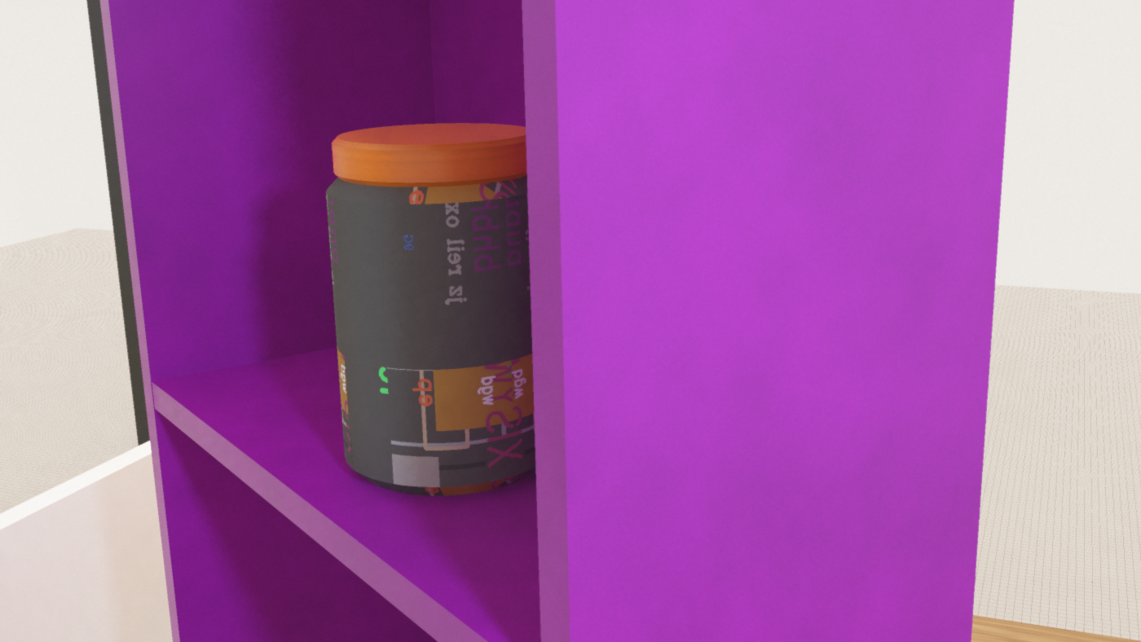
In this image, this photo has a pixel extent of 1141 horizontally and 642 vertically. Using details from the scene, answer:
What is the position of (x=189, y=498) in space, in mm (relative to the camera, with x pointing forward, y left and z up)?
(639, 195, -91)

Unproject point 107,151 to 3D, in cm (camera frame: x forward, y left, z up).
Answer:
(262.5, 97.7, 35.8)

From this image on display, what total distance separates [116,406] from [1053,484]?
8.080ft

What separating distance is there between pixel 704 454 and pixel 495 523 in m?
0.128

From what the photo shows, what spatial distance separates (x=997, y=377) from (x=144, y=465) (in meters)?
3.057

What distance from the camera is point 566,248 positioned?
0.296 metres

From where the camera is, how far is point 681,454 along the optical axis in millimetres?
331

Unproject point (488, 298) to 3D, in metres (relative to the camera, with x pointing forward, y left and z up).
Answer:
(0.447, 0.029, 0.008)

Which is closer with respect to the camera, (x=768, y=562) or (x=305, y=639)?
(x=768, y=562)

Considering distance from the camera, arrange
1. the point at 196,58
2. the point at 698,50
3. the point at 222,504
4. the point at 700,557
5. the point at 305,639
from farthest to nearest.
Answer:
the point at 305,639 > the point at 222,504 > the point at 196,58 > the point at 700,557 > the point at 698,50

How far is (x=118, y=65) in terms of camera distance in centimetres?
57.7

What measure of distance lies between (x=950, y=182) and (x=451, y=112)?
344mm

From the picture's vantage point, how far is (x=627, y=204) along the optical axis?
0.998 feet

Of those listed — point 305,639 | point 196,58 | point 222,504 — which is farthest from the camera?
point 305,639

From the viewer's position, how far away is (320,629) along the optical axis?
0.699 meters

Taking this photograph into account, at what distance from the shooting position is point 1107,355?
3.766 meters

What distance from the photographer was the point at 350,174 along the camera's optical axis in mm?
447

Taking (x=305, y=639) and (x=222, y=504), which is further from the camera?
(x=305, y=639)

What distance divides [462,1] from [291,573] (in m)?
0.320

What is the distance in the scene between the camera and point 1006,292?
4.570 metres

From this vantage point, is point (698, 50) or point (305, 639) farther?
point (305, 639)

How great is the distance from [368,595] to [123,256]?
2161 mm

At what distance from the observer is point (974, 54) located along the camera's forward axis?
0.367m
